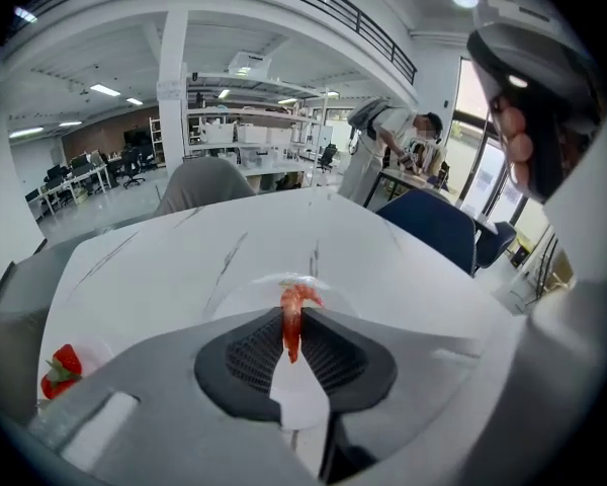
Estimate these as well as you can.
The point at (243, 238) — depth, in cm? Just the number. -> 25.1
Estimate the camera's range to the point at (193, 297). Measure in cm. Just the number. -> 15.6
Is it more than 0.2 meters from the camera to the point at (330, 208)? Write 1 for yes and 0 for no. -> 1
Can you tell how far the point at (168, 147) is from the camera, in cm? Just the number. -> 107.9
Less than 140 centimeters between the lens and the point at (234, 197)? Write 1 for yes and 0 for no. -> 1
